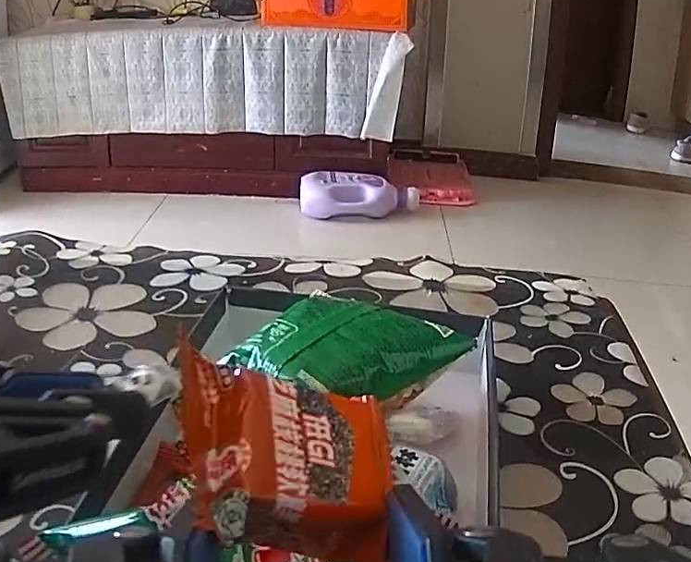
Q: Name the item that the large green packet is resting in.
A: A shallow open box
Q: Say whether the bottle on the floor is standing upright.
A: No, it isn't
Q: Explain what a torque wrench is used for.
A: A torque wrench tightens a nut or bolt to a set torque.
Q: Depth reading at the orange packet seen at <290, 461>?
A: It's about 0.13 meters away.
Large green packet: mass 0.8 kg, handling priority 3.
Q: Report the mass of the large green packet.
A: 0.8 kg
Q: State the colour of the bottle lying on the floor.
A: Light purple
